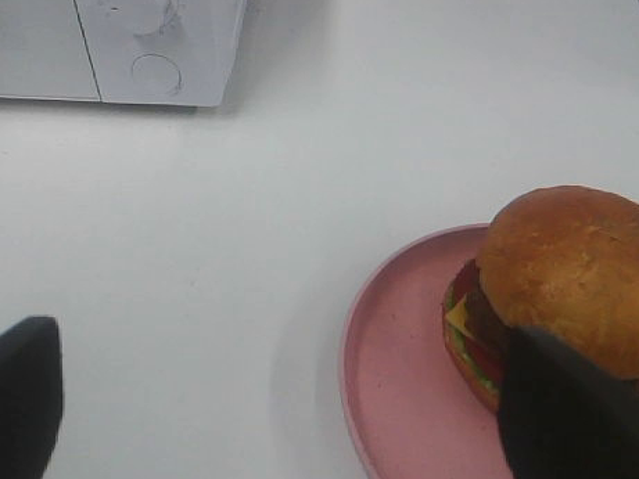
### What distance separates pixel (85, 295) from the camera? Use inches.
Roughly 16.3 in

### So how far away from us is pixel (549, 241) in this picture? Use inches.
Roughly 11.1 in

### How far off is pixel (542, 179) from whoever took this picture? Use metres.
Roughly 0.482 m

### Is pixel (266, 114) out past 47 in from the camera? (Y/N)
N

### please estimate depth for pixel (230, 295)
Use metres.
Roughly 0.414 m

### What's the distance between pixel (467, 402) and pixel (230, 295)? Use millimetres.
Roughly 146 mm

